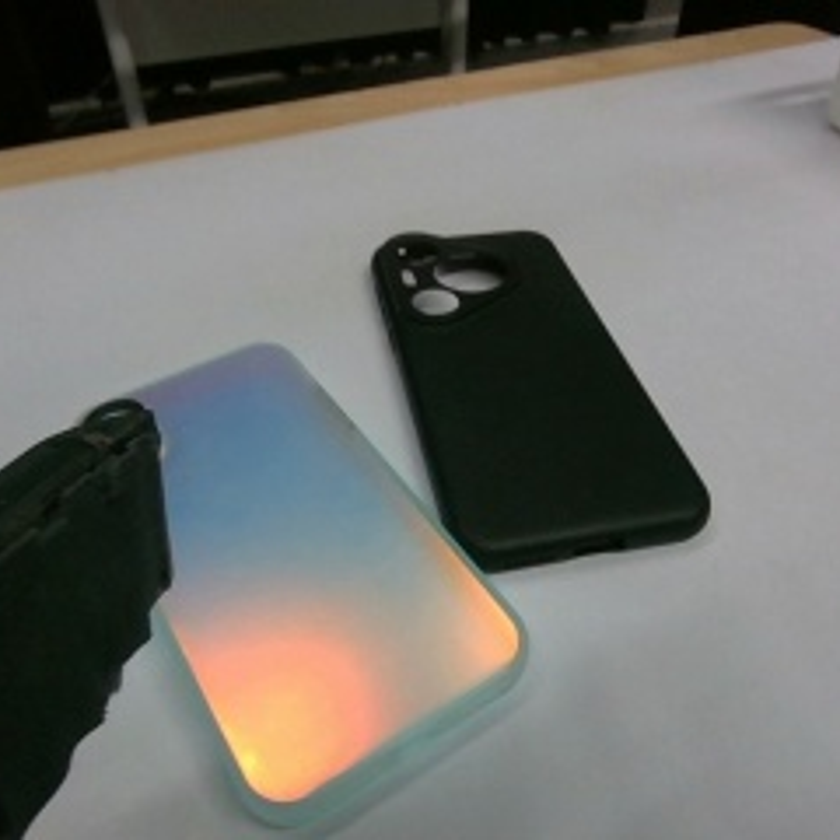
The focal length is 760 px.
- From the camera's view, does the black phone case located at column 558, row 463 sit to the right or to the left of the colourful phone case located at column 344, row 628? Return JSON.
- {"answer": "right"}
- For grasp planning: is the width of the colourful phone case located at column 344, row 628 more than 10 centimetres? Return JSON.
- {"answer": false}
- in the photo, does the colourful phone case located at column 344, row 628 have to go down or up to get to the black phone case located at column 558, row 463? Return JSON.
- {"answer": "up"}
